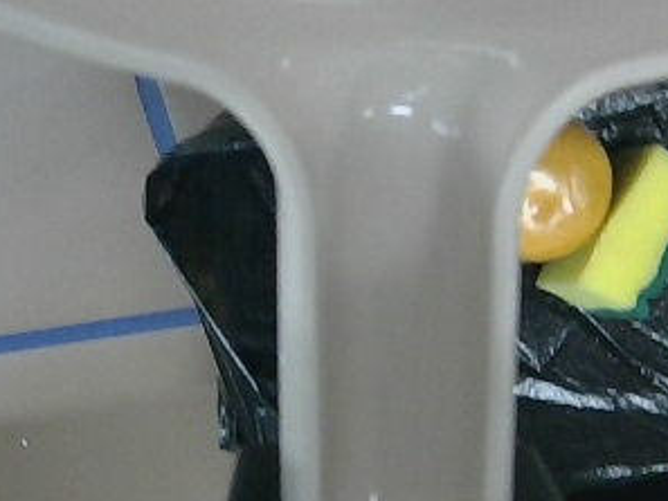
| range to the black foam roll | Black foam roll not found |
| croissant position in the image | Not in frame |
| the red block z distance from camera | Can't see any red block |
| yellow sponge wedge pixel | <624, 223> |
